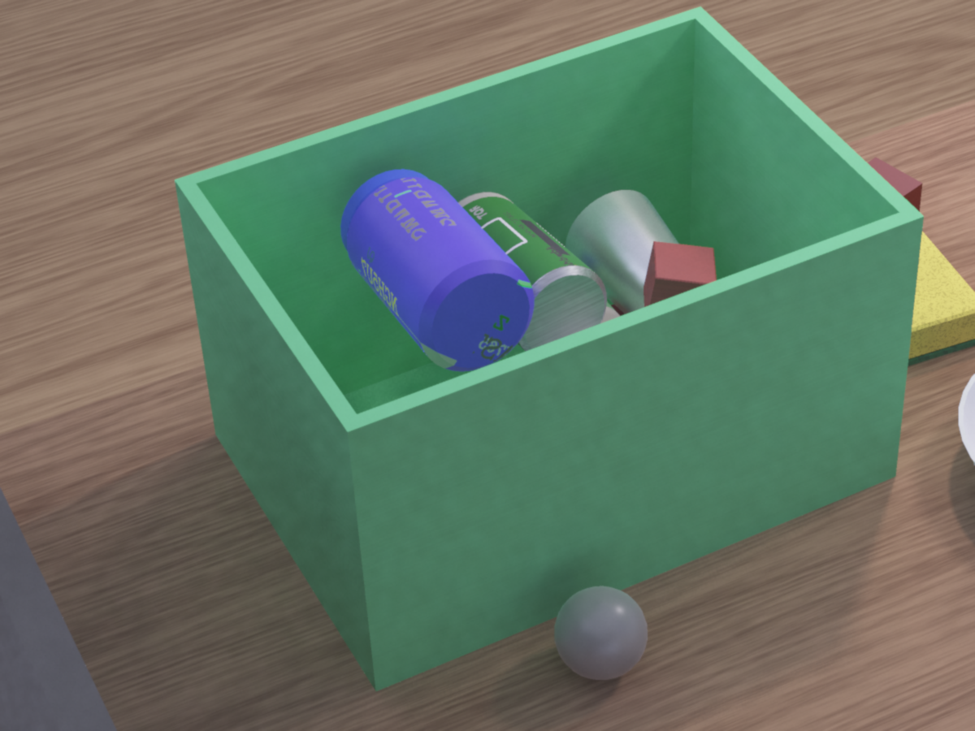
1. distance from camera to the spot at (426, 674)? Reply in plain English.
Along the camera's viewing axis, the spot at (426, 674) is 1.46 m out.
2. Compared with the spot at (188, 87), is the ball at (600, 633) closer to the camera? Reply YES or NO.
YES
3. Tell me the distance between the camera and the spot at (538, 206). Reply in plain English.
In camera coordinates, the spot at (538, 206) has a depth of 1.62 m.
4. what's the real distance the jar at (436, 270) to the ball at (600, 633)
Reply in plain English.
The real-world distance between the jar at (436, 270) and the ball at (600, 633) is approximately 0.24 m.
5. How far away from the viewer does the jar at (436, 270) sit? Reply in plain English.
Looking through the camera, the jar at (436, 270) is about 1.41 m away.
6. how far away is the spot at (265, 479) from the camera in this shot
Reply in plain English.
Relative to the camera, the spot at (265, 479) sits at a depth of 1.53 m.
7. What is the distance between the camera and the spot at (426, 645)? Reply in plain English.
The spot at (426, 645) appears at a camera distance of 1.44 m.
